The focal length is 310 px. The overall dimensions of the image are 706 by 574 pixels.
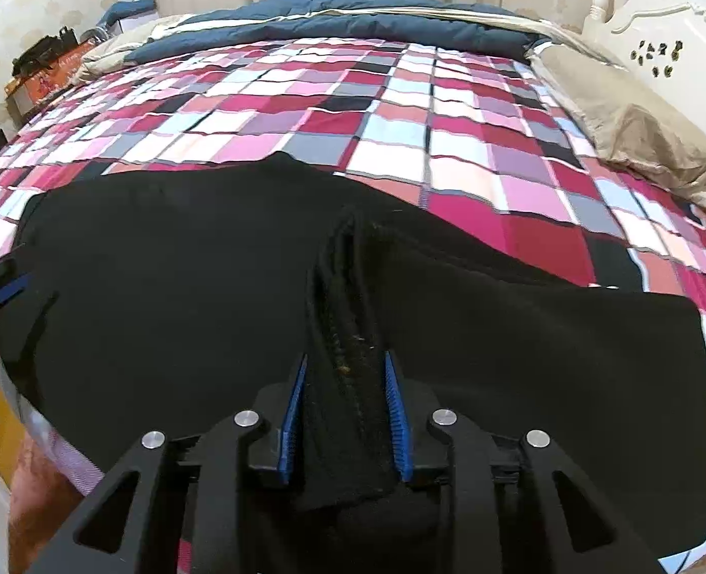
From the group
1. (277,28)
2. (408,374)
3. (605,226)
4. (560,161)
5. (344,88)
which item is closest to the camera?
(408,374)

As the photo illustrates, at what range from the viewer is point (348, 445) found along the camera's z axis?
0.096m

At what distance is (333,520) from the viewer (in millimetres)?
84

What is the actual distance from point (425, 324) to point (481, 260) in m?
0.058

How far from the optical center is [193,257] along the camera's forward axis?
0.533 feet

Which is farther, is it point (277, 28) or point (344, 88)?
point (277, 28)

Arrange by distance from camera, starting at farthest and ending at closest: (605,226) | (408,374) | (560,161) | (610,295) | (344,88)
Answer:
(344,88) → (560,161) → (605,226) → (610,295) → (408,374)

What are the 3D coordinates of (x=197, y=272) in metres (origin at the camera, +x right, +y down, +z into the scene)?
(-0.086, -0.007, 0.157)

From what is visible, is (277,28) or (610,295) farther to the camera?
(277,28)

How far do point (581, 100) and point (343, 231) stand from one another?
49.0 cm

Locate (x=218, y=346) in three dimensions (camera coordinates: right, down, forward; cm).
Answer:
(-6.3, 2.8, 13.4)

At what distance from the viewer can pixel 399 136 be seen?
0.281 metres

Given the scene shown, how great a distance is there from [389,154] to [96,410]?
284 millimetres

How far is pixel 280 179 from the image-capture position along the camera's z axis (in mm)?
198

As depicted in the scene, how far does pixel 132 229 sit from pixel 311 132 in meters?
0.193

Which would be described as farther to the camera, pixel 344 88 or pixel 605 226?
pixel 344 88

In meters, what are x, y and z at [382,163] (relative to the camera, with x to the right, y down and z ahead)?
(0.025, -0.103, 0.247)

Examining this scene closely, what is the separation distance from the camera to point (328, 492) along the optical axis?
0.088m

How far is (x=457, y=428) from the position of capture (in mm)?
75

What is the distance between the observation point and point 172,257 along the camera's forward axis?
0.533 feet

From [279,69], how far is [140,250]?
0.440 m

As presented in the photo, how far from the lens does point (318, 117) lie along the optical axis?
0.992 feet
